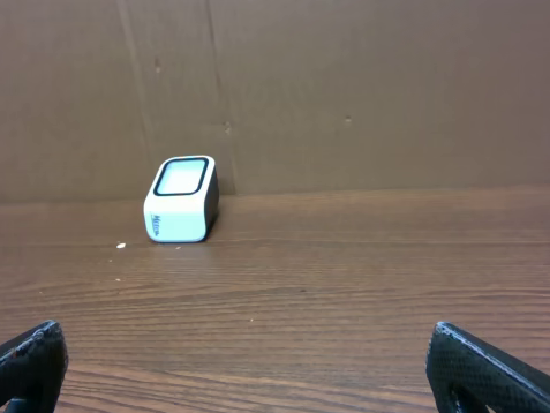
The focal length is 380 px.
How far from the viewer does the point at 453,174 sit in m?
0.599

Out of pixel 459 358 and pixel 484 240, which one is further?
pixel 484 240

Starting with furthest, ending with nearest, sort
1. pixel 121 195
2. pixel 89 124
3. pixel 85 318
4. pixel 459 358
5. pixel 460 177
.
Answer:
pixel 121 195, pixel 89 124, pixel 460 177, pixel 85 318, pixel 459 358

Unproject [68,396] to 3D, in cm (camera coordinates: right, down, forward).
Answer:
(-17.6, 16.2, 30.4)

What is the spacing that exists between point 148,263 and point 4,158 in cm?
47.5

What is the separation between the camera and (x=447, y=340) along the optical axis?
9.0 centimetres

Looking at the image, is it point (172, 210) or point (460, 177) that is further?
point (460, 177)

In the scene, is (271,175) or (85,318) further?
(271,175)

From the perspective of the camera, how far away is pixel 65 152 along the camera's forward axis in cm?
68.2

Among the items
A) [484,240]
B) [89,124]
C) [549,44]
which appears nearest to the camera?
[484,240]

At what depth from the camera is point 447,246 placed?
46.1 cm

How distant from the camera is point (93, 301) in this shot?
0.419 m

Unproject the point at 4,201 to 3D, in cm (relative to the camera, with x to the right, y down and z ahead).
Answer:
(-58.1, -1.1, 75.1)

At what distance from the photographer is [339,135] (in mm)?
598

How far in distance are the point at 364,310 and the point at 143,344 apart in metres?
0.218

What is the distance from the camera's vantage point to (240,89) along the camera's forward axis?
0.589m

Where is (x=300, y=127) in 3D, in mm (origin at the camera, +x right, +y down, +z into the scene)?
(39, -126, 601)

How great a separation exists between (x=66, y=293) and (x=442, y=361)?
46.0 centimetres

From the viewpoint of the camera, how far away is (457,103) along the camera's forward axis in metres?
0.556

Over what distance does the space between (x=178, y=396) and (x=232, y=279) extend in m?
0.155

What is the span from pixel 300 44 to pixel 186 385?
1.547 ft

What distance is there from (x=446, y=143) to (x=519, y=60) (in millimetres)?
136

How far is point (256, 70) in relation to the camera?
0.574 m
